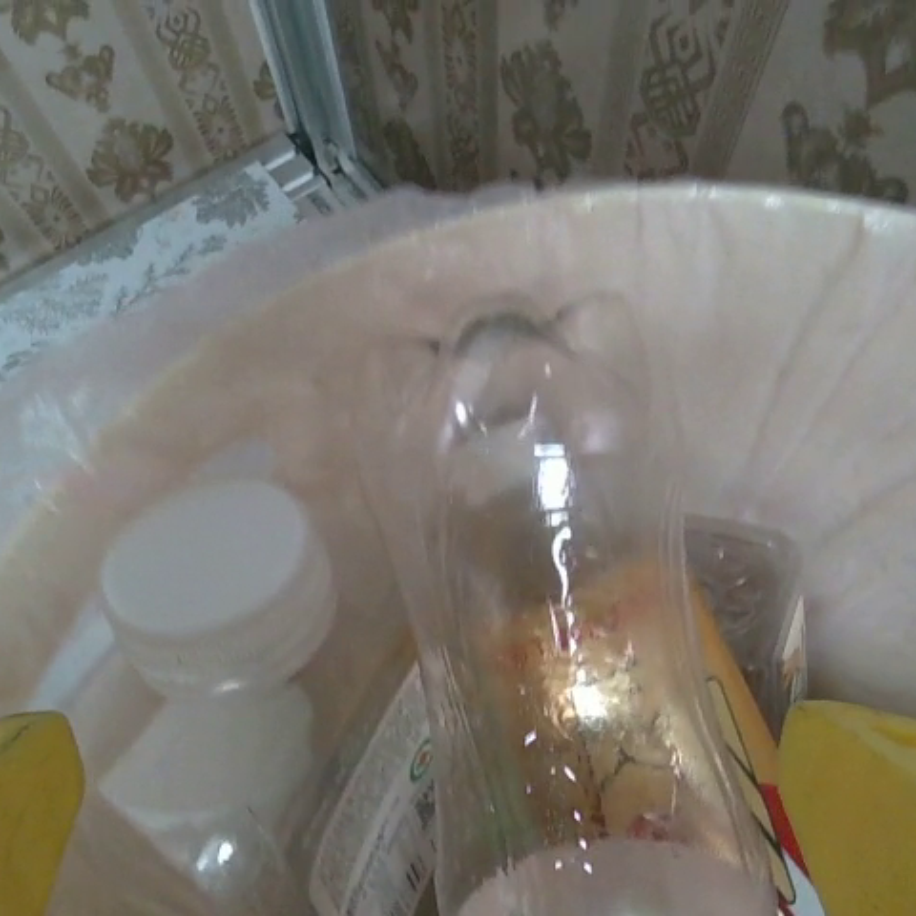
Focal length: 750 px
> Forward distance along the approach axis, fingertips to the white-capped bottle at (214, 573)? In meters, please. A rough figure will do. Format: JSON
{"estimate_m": 0.04}
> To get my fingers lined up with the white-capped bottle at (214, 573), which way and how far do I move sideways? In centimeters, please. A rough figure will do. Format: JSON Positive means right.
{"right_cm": -4}
